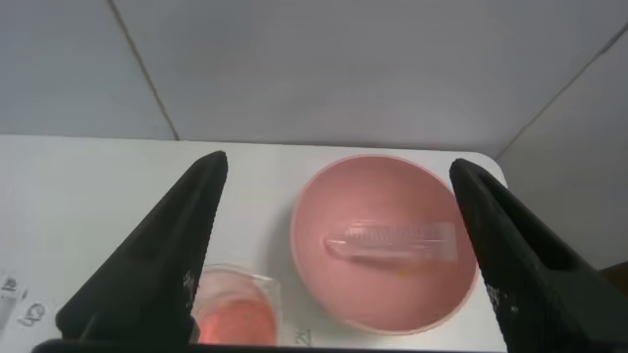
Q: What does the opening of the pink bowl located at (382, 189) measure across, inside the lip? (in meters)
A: ~0.14 meters
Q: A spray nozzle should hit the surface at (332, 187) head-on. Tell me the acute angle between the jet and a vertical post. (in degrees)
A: ~66°
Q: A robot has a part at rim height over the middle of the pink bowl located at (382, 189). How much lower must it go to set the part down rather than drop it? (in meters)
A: ~0.07 meters
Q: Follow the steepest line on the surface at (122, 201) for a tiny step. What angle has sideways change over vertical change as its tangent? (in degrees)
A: ~90°
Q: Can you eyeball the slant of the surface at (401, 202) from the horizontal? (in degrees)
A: ~55°
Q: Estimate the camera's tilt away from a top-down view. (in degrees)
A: ~31°
